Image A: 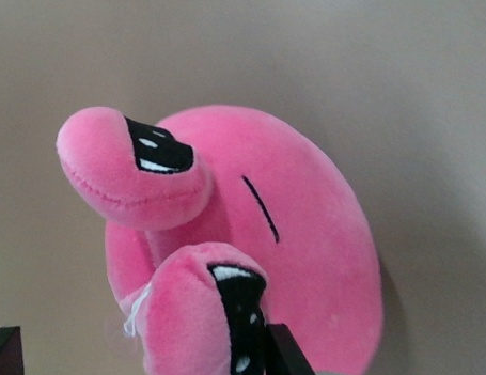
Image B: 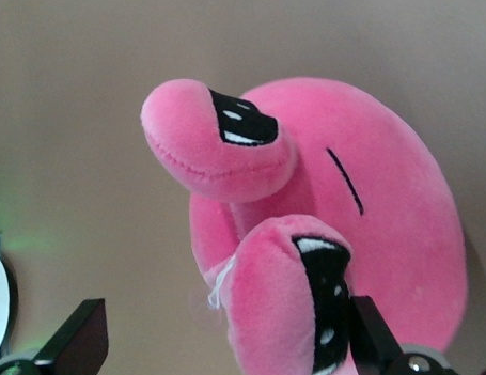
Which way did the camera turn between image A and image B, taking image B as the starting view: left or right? right
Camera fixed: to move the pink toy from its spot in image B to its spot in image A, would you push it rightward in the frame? no
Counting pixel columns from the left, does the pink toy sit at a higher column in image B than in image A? yes
